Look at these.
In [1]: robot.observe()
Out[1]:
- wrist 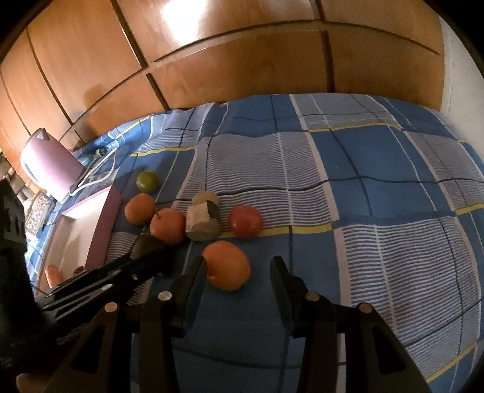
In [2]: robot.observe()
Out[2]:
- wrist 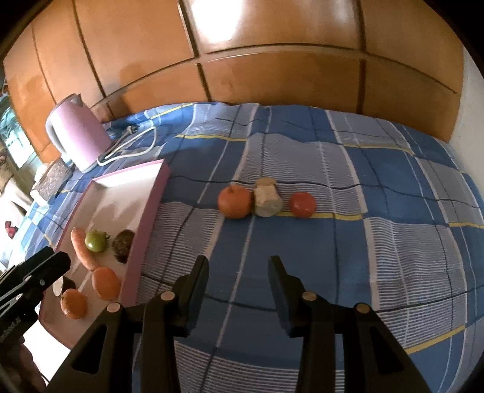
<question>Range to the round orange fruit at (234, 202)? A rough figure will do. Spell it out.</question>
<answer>Twenty centimetres.</answer>
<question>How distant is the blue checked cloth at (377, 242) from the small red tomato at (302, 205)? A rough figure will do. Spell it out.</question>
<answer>Ten centimetres.</answer>
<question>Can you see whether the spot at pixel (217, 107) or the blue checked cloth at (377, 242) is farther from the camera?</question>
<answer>The spot at pixel (217, 107).</answer>
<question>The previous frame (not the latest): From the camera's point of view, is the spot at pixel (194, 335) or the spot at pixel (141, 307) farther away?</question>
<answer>The spot at pixel (194, 335).</answer>
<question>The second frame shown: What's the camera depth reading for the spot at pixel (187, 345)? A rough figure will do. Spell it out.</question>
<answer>Thirteen centimetres.</answer>
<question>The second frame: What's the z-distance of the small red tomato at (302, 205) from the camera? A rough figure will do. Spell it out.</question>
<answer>Nineteen centimetres.</answer>
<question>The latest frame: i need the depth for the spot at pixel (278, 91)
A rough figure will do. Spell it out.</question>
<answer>Thirty-seven centimetres.</answer>
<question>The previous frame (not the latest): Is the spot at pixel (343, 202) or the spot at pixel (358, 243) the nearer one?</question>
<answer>The spot at pixel (358, 243).</answer>
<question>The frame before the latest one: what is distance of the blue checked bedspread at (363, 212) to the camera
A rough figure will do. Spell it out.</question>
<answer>Fourteen centimetres.</answer>
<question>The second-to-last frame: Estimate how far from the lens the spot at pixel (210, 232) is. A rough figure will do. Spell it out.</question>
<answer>Sixteen centimetres.</answer>
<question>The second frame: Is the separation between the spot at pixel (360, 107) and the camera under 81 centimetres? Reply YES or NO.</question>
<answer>YES.</answer>
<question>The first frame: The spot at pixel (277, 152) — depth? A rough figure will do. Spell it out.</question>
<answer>Twenty-two centimetres.</answer>
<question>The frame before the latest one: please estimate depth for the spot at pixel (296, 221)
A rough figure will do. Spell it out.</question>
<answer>Sixteen centimetres.</answer>
